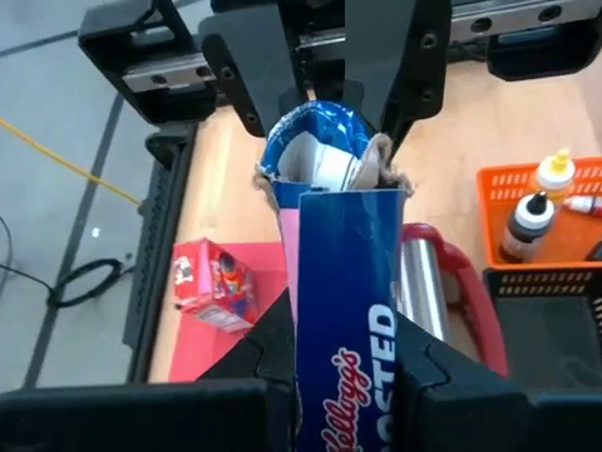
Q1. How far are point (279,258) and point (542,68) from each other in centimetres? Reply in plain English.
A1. The distance of point (279,258) from point (542,68) is about 38.2cm.

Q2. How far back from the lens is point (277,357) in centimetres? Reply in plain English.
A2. In camera coordinates, point (277,357) has a depth of 6.7cm.

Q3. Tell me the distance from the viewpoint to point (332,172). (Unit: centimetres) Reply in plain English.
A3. Measured from the camera, point (332,172) is 8.0cm away.

